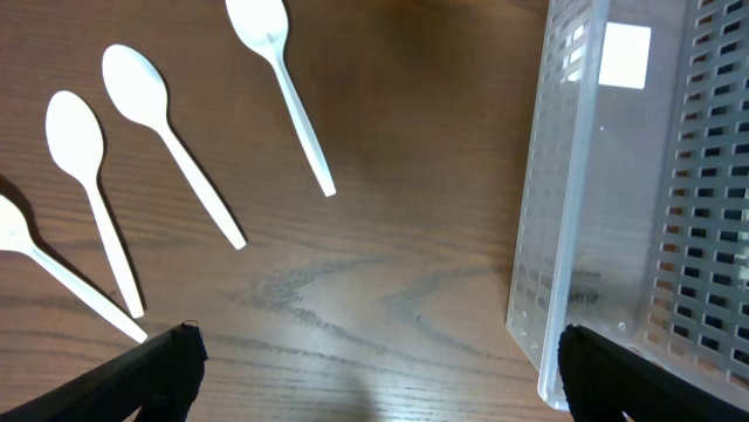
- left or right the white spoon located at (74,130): Left
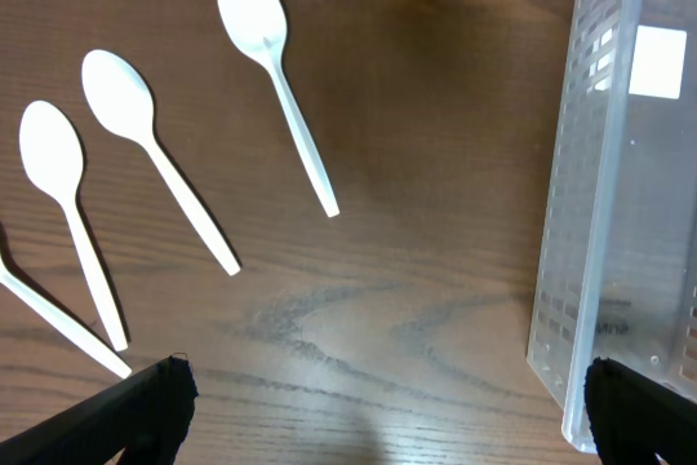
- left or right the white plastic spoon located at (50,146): Left
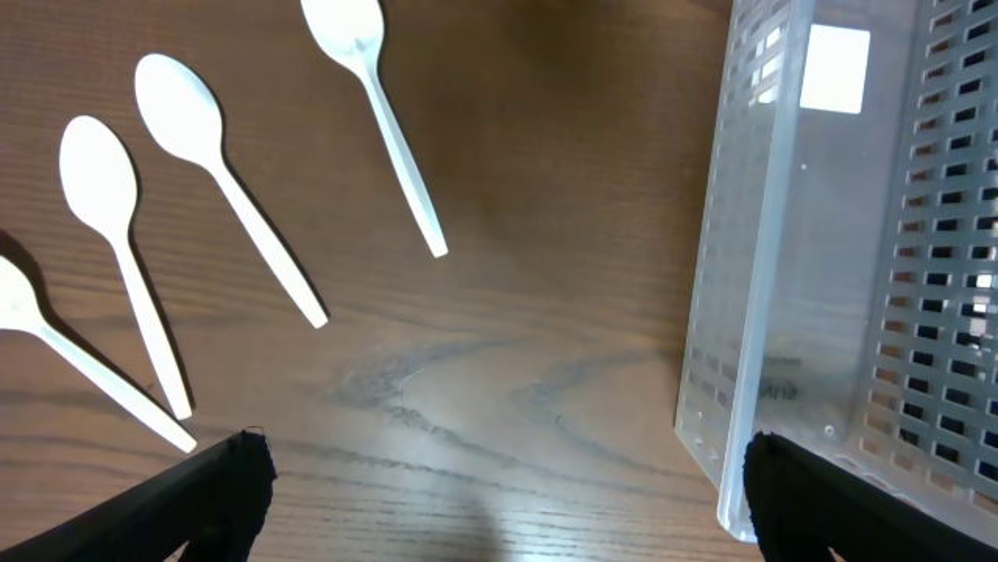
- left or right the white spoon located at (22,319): Left
